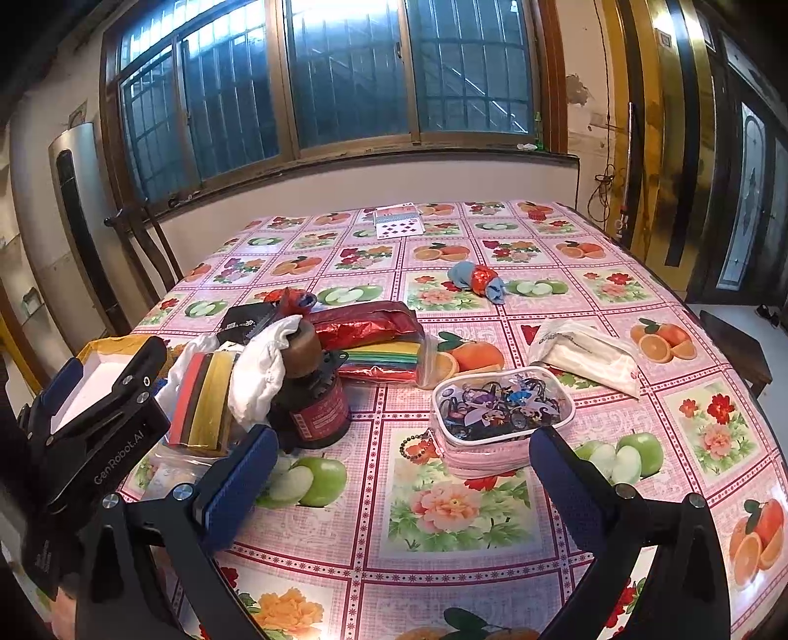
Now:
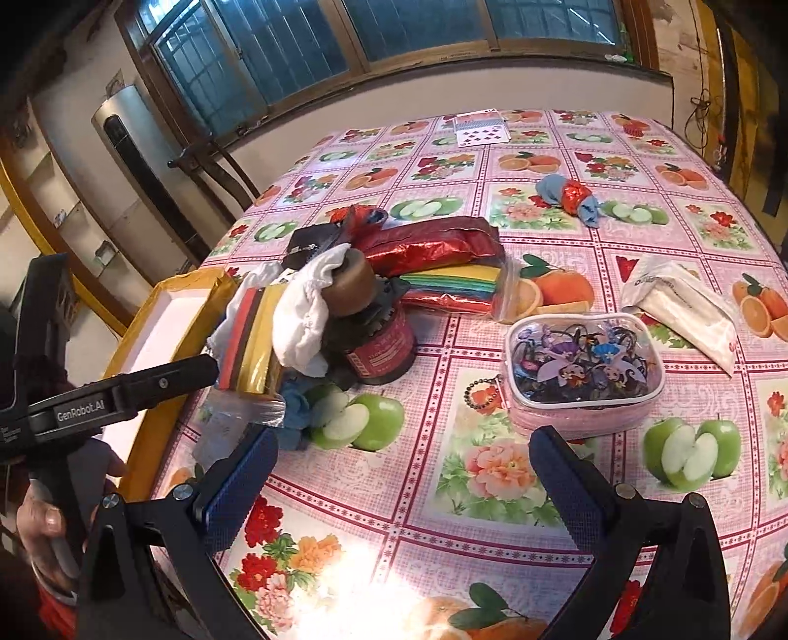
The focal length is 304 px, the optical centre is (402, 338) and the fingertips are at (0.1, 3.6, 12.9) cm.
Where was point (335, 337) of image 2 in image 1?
[282, 400]
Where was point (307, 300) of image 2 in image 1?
[270, 357]
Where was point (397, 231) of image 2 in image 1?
[326, 313]
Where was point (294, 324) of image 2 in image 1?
[256, 378]
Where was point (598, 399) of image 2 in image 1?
[520, 431]
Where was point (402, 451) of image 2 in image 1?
[349, 504]
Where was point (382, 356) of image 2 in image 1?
[324, 419]
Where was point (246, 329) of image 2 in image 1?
[195, 389]
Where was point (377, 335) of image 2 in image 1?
[320, 398]
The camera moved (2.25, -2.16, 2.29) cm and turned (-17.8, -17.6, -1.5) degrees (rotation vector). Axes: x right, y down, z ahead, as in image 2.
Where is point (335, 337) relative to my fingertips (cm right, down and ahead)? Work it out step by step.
Match in image 1: (282, 400)
Lens distortion: too large to triangulate
Estimated depth ≈ 17.8 cm
Right of the camera = (x − centre x) × depth ÷ focal length = (335 − 402) × 17.8 ÷ 304 = -3.9 cm
Down from the camera = (y − centre y) × depth ÷ focal length = (337 − 338) × 17.8 ÷ 304 = -0.1 cm
From the fingertips = (right, down, depth) − fingertips = (-3.9, -0.1, 17.8) − (0.1, 3.6, 12.9) = (-4.0, -3.7, 4.9) cm
Between the fingers? no
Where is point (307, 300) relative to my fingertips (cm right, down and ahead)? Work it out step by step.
Match in image 1: (270, 357)
Lens distortion: too large to triangulate
Estimated depth ≈ 13.5 cm
Right of the camera ≈ -4.4 cm
Down from the camera ≈ -1.8 cm
From the fingertips = (right, down, depth) − fingertips = (-4.4, -1.8, 13.5) − (0.1, 3.6, 12.9) = (-4.5, -5.4, 0.6) cm
Between the fingers? no
